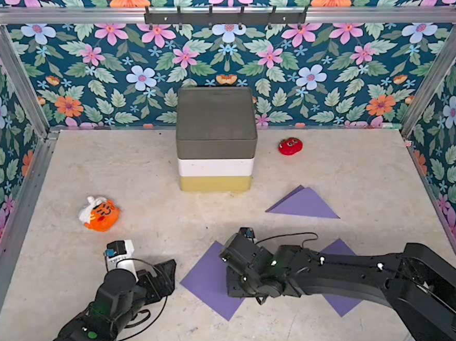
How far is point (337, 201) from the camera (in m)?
1.054
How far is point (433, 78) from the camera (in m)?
1.089
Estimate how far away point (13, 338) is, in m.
0.833
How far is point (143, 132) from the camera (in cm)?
122.7
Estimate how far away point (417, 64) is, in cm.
108.2
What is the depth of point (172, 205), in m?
1.042
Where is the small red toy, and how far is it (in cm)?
(289, 147), 113.9 cm
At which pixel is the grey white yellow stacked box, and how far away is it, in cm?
(217, 126), 118.9 cm
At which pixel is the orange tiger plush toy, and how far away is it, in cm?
(99, 214), 96.4 cm
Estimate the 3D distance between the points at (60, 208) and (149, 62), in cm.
47.9
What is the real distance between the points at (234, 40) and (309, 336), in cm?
75.6
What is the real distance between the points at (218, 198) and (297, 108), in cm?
40.2
